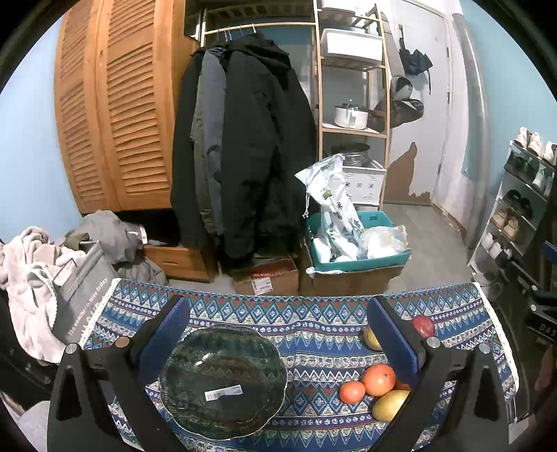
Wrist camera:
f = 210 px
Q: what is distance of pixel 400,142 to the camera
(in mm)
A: It's about 1405mm away.
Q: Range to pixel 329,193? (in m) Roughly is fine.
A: Estimated at 0.62m.
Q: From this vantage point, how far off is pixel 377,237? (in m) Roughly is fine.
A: It's 0.68m away.
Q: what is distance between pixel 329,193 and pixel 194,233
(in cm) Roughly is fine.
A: About 47cm apart.
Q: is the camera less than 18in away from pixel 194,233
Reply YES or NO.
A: NO
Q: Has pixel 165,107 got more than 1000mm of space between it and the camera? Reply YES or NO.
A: NO
